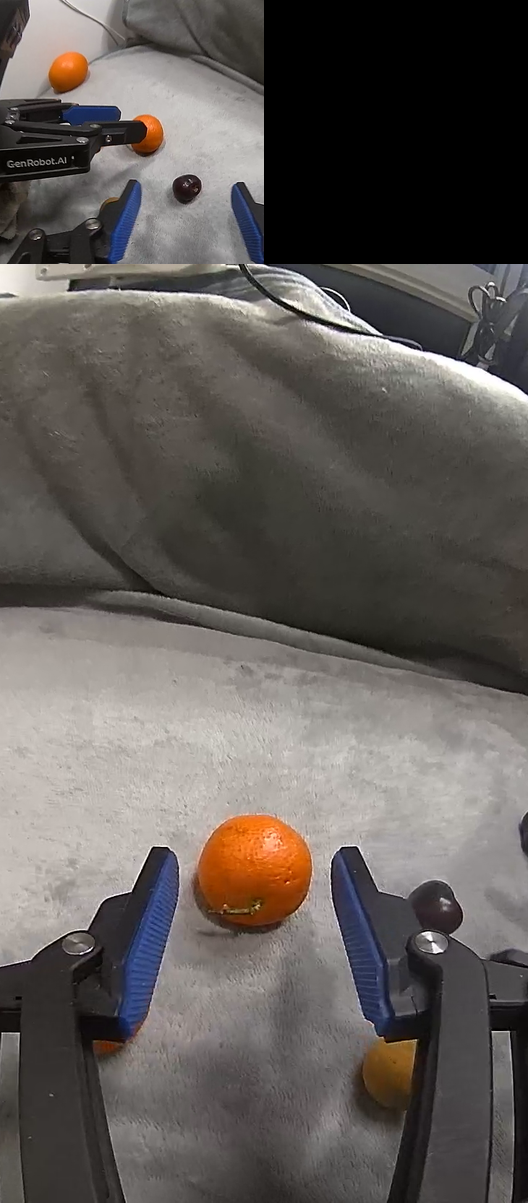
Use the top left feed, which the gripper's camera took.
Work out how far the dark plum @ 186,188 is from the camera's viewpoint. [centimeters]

Approx. 14.7 centimeters

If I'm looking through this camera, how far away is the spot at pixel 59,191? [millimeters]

Approx. 190 millimeters

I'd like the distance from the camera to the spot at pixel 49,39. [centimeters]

Approx. 32.7 centimeters

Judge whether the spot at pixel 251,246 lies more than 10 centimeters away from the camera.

No

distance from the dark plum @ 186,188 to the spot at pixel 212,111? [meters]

Approx. 0.111 meters

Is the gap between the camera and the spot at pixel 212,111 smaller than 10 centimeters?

No

